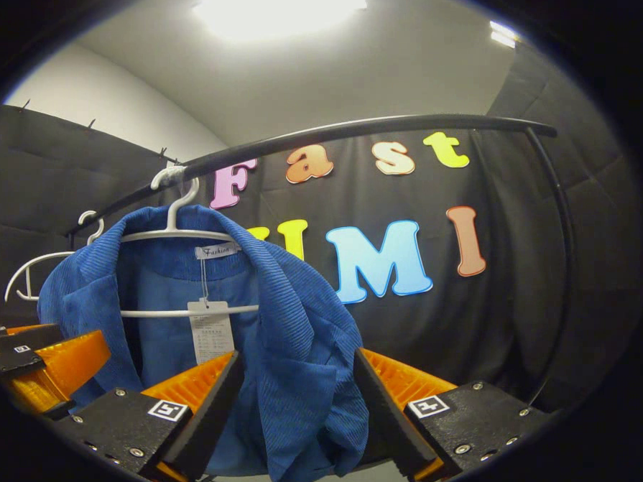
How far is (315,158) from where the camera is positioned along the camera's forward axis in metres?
1.015

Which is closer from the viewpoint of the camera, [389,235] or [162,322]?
[162,322]

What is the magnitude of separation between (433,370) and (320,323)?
0.690m

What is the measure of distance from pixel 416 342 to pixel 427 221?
486 mm

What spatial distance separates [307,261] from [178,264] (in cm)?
61.7

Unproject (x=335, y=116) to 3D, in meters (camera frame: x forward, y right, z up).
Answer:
(2.130, 0.190, 1.513)

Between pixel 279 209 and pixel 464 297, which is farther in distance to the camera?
pixel 279 209

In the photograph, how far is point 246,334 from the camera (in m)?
0.228

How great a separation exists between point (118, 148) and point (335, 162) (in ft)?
3.681

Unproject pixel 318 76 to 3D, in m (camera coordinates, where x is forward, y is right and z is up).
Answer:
(1.566, 0.030, 1.680)

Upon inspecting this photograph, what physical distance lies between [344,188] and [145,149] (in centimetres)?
115.5

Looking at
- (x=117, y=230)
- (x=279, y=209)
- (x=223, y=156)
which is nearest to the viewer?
(x=117, y=230)

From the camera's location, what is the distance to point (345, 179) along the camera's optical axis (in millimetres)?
937

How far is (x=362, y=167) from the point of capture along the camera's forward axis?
94.5cm

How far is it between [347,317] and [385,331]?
515 mm

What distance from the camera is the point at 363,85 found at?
1692 millimetres

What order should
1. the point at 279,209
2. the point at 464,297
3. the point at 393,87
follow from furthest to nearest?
the point at 393,87, the point at 279,209, the point at 464,297

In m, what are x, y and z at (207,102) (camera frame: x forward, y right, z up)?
(1.641, -1.041, 1.550)

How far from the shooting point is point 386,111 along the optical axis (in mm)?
2058

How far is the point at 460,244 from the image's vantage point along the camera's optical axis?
28.75 inches

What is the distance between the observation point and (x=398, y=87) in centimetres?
167.2

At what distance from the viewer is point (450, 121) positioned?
0.522ft

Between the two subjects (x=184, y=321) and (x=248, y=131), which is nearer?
(x=184, y=321)
